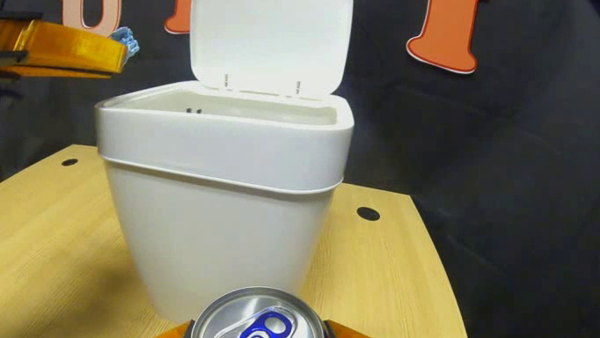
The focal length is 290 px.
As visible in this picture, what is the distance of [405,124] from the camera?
0.549 metres

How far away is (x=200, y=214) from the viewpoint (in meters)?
0.178

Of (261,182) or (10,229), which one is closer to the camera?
(261,182)

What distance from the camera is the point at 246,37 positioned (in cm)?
30.7

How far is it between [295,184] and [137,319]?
0.245m

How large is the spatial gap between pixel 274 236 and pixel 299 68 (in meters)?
0.227

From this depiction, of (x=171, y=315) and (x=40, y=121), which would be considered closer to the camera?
(x=171, y=315)

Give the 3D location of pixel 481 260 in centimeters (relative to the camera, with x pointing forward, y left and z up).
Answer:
(64.6, -51.2, -24.2)

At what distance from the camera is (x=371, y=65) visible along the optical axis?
1.642ft

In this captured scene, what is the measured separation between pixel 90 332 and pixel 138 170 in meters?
0.222

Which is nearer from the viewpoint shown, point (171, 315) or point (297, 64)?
point (171, 315)

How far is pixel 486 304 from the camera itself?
0.647 m

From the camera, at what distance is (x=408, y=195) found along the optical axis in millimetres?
640

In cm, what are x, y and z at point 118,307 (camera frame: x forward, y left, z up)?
(23.7, 19.8, -16.6)

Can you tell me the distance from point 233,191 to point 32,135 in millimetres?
753

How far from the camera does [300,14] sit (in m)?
0.284

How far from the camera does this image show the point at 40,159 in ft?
1.815
